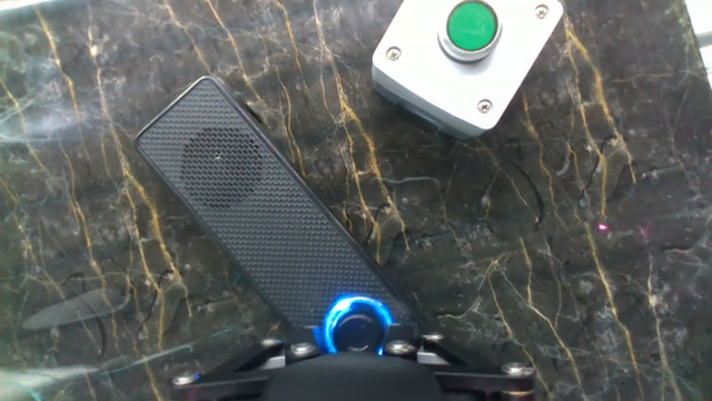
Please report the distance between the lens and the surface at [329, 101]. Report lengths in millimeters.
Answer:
320
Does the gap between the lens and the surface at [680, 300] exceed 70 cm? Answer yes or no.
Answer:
no
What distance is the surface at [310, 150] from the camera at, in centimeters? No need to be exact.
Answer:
32
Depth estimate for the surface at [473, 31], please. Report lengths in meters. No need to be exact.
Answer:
0.23
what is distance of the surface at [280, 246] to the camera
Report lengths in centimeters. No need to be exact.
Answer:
27
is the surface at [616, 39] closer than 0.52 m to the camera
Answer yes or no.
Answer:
yes
